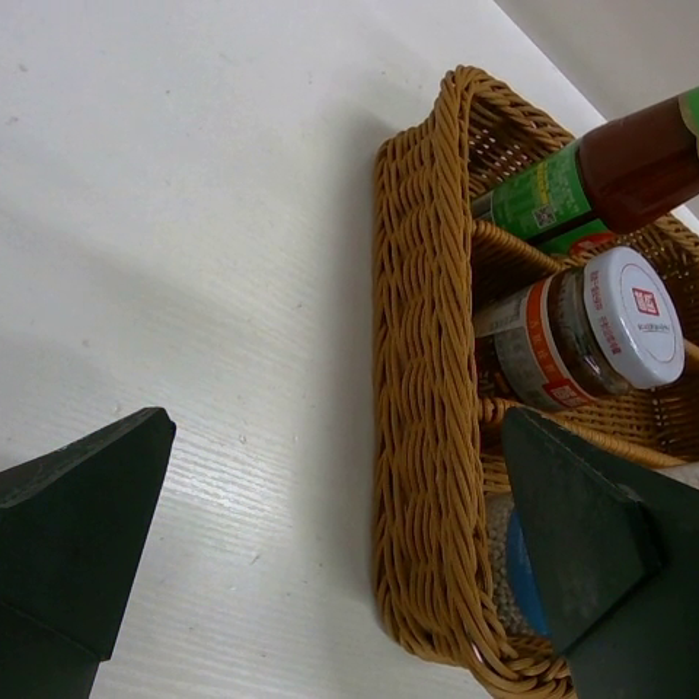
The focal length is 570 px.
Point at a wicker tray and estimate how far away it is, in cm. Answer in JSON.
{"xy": [441, 262], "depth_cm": 24.1}
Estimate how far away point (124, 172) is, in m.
0.226
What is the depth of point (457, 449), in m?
0.210
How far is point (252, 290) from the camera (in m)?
0.246
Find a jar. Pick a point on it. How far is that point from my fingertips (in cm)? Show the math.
Where the fingertips would meet: pixel (333, 420), depth ≈ 14.9 cm
Jar: pixel (590, 334), depth ≈ 22.9 cm
Ahead = object depth - fingertip depth = 22.9 - 14.9 = 8.0 cm
Right of the fingertips ≈ 10.1 cm
Down from the fingertips ≈ -2.6 cm
Distance = √(ahead² + right² + down²) = √(8.0² + 10.1² + (-2.6)²) = 13.1 cm
